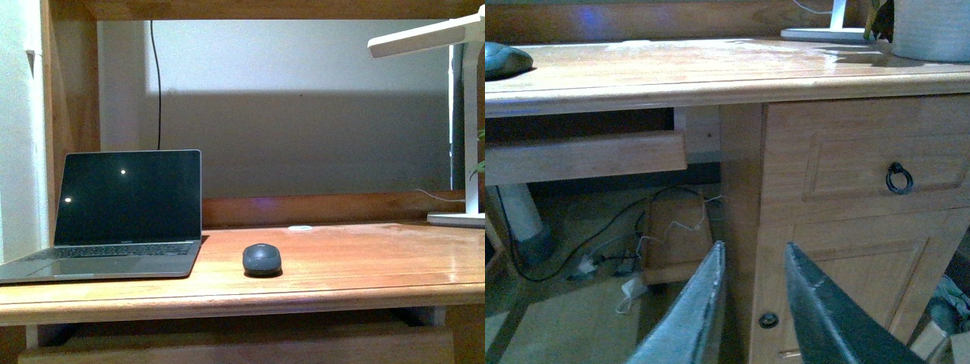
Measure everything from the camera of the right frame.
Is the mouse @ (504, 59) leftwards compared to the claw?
yes
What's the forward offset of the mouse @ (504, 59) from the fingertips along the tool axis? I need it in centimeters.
31.1 centimeters
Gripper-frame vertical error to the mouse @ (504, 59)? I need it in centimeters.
2.1 centimeters up
